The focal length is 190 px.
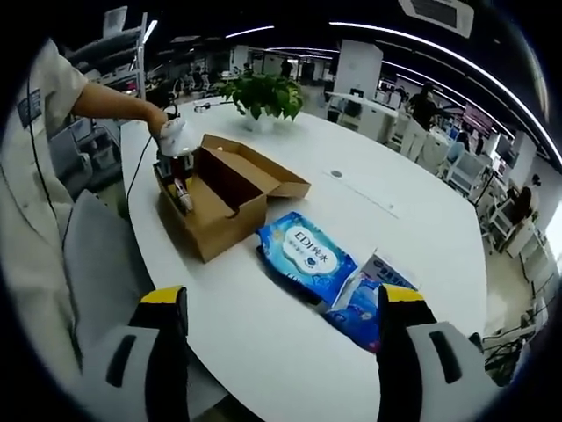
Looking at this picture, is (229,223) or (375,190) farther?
(375,190)

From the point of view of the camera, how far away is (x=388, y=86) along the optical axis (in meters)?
4.058

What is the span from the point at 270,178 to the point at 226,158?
13.7 cm

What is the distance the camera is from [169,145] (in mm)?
289

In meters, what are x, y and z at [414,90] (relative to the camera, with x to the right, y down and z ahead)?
(4.057, -3.588, 3.738)

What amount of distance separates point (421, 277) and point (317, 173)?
440mm

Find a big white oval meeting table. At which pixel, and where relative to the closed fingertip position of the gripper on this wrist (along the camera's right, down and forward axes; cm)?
(395,229), offset (29.7, 0.2, 30.6)

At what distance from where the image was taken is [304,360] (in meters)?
0.209

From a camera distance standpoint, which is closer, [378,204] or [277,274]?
[277,274]

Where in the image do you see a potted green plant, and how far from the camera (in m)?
[264, 95], 0.668 m

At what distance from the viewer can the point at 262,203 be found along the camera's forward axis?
34.9 centimetres

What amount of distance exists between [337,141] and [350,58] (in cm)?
520.6

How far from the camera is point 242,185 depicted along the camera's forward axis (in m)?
0.387

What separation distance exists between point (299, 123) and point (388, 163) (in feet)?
1.770

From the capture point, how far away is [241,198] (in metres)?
0.402

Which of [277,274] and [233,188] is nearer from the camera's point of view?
[277,274]

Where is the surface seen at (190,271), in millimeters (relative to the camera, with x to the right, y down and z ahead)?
(-172, 118, 301)

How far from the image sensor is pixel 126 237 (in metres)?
0.324

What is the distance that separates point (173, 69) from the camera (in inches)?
148.27
